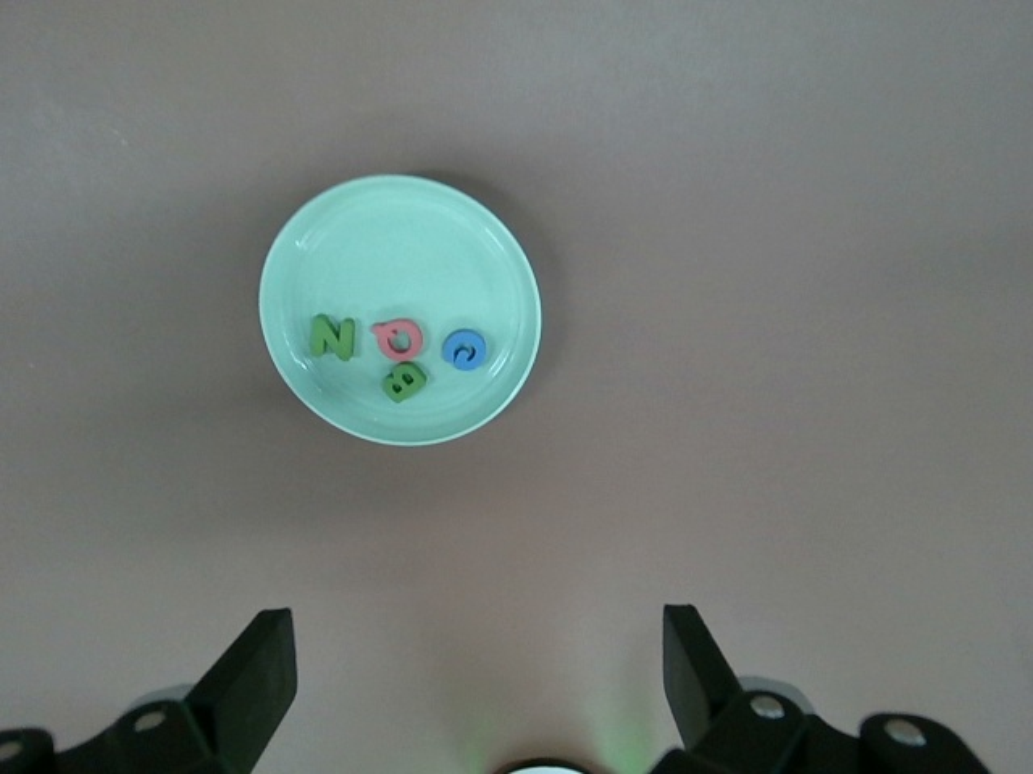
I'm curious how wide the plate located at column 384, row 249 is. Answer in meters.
0.196
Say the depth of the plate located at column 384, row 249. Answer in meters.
0.443
